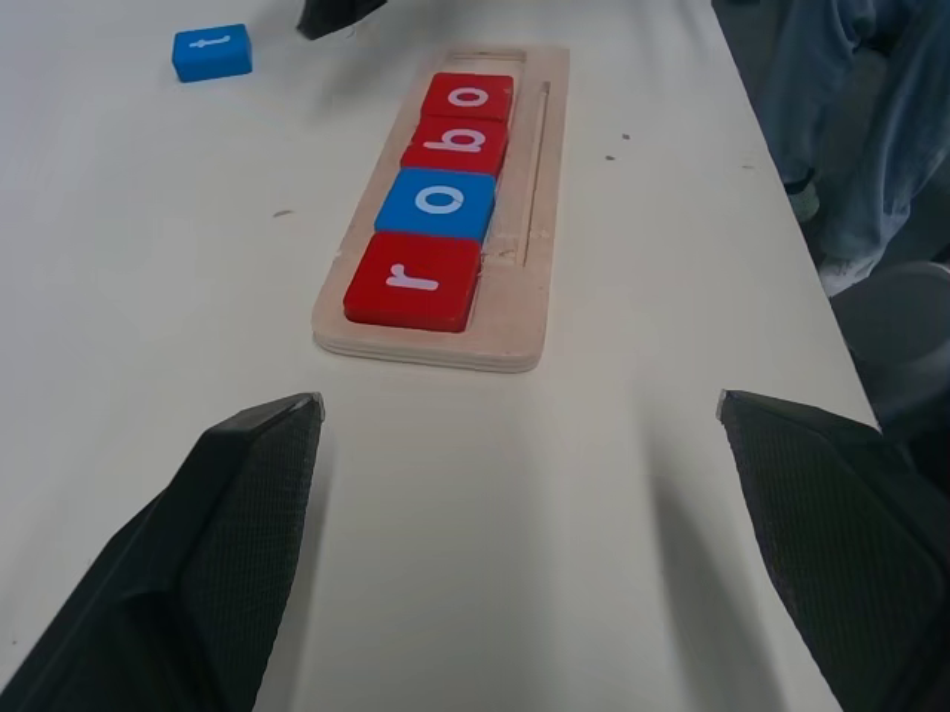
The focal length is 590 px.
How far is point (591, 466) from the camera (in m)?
0.13
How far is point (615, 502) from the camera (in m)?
0.13
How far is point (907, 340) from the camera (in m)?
0.29
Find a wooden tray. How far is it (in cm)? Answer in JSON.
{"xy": [502, 337], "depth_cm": 14.9}
